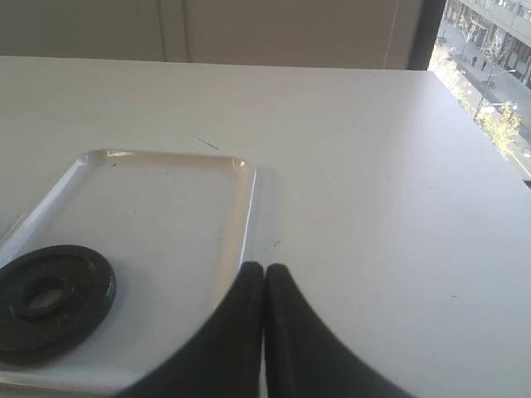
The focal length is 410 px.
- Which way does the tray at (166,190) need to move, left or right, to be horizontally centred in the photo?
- Right.
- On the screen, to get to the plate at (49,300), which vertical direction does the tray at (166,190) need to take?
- Down.
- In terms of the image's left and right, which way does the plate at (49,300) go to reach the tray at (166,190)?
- Right.
